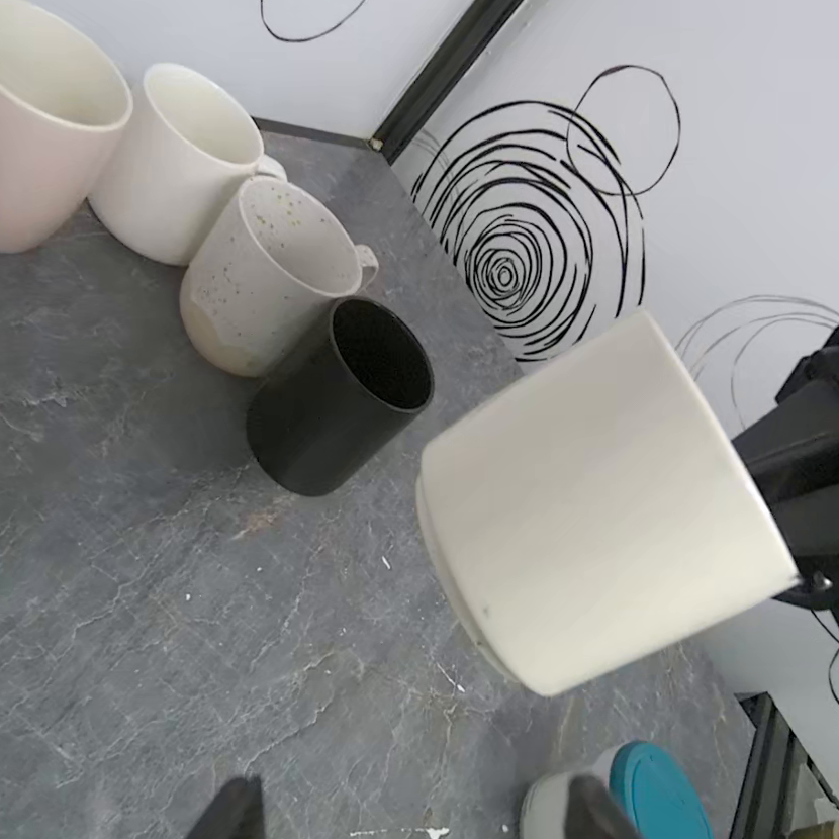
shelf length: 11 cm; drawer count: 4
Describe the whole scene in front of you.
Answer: A row of cups and mugs in pink, white, speckled and black stands on a grey marbled surface, and a cream-coloured cup is held up by a black robotic gripper on the right. White panels with black scribbled circles stand behind them. A container with a blue lid is near the bottom edge.
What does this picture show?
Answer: It shows several cups and mugs on a grey marbled surface, with another black gripper holding a cream cup in front of white panels decorated with black circles.
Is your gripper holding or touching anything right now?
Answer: No, the two dark fingertips at the bottom edge aren't holding or touching anything.
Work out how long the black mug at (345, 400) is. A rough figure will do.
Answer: Looks like 12 cm.
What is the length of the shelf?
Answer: The shelf is 11 cm long.
